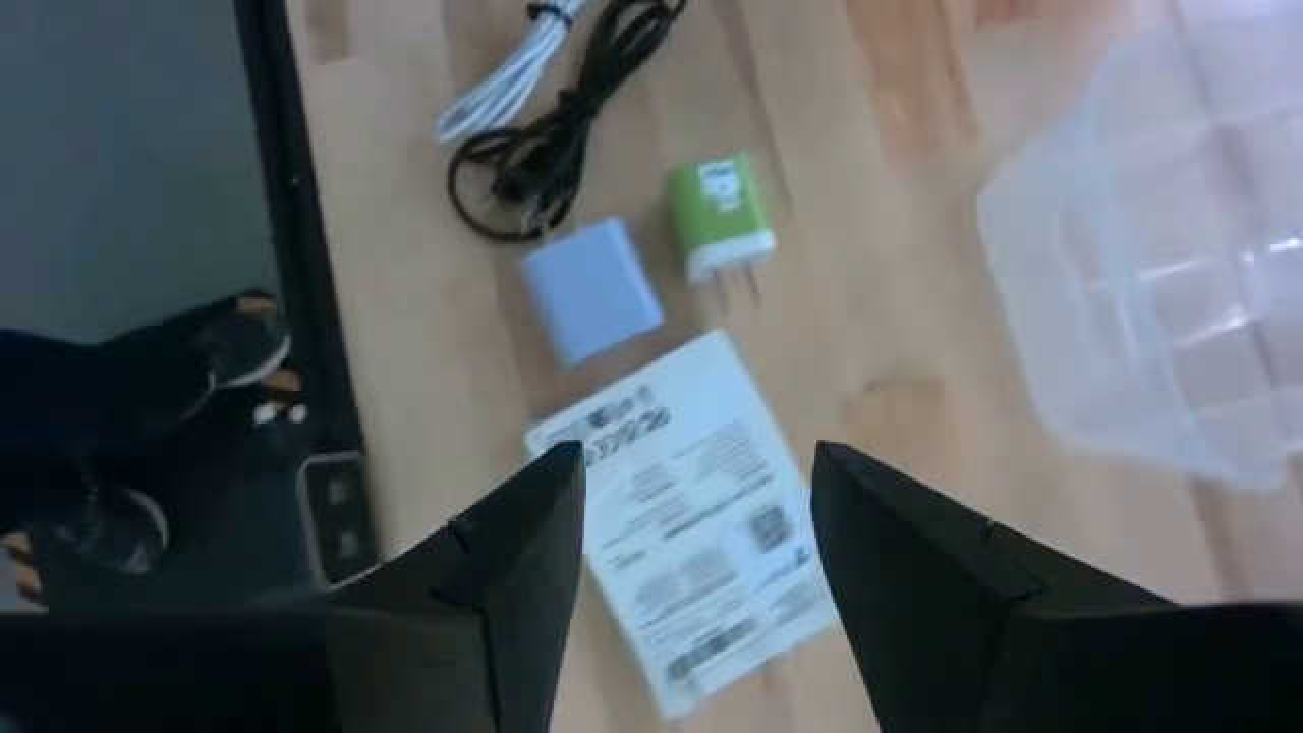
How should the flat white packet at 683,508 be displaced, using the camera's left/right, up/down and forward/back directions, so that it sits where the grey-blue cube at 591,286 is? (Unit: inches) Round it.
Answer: left: 1 inch; up: 3 inches; back: 0 inches
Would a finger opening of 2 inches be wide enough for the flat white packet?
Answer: no
